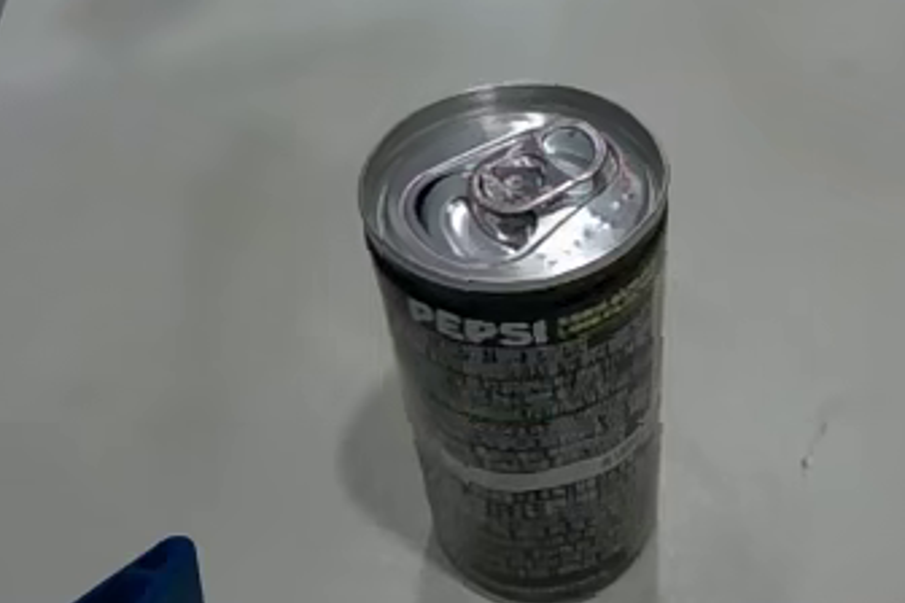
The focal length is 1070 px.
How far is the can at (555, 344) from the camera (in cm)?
19.0
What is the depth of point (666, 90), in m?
0.366
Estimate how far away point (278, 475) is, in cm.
25.4
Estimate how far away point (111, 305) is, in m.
0.296
